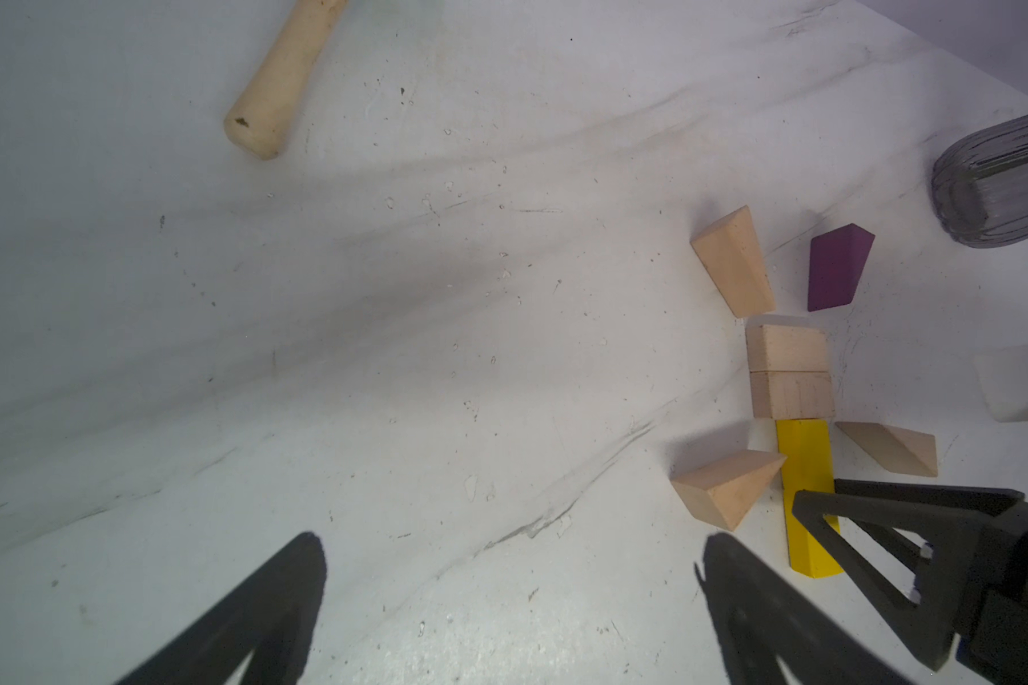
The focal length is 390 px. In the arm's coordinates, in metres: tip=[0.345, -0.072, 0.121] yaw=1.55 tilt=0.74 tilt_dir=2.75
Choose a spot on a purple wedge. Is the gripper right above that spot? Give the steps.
Purple wedge: pixel (839, 266)
Going straight down, the gripper lands at: (452, 490)
Gap right in the image ≈ 0.269 m
Gap up in the image ≈ 0.134 m
Image right, in the arm's axes = (cos(yaw), sin(yaw)) = (cos(1.55), sin(1.55)) = (0.021, 1.000)
Image up, in the arm's axes = (-sin(yaw), cos(yaw)) = (-1.000, 0.021)
Move = gap right × image right + gap up × image up = 0.269 × (0.021, 1.000) + 0.134 × (-1.000, 0.021) = (-0.128, 0.272) m
New position = tip + move = (0.345, -0.072) + (-0.128, 0.272) = (0.217, 0.200) m
Distance to move = √((-0.128)² + 0.272²) = 0.301 m
Lined up (within 0.02 m)? 0.301 ≥ 0.02, so no
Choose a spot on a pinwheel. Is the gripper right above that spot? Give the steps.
Pinwheel: pixel (791, 381)
Going straight down, the gripper lands at: (452, 490)
Gap right in the image ≈ 0.220 m
Gap up in the image ≈ 0.057 m
Image right, in the arm's axes = (cos(yaw), sin(yaw)) = (cos(1.55), sin(1.55)) = (0.021, 1.000)
Image up, in the arm's axes = (-sin(yaw), cos(yaw)) = (-1.000, 0.021)
Move = gap right × image right + gap up × image up = 0.220 × (0.021, 1.000) + 0.057 × (-1.000, 0.021) = (-0.052, 0.221) m
New position = tip + move = (0.345, -0.072) + (-0.052, 0.221) = (0.293, 0.149) m
Distance to move = √((-0.052)² + 0.221²) = 0.227 m
Lined up (within 0.02 m)? 0.227 ≥ 0.02, so no
